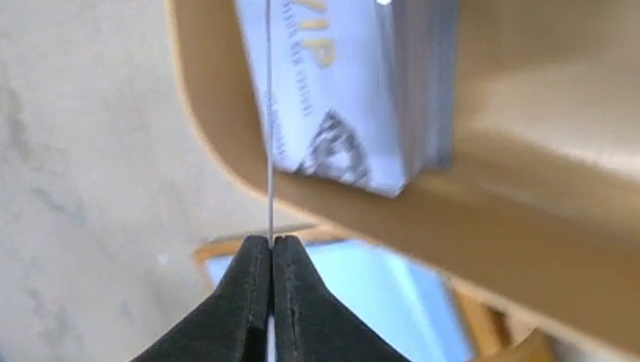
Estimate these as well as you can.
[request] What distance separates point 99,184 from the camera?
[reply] 39.1 cm
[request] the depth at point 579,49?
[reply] 17.9 cm
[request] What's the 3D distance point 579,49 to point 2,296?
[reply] 58.4 cm
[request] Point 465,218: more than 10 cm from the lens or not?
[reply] yes
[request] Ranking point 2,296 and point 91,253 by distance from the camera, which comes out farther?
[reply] point 2,296
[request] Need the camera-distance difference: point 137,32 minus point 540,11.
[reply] 12.4 cm
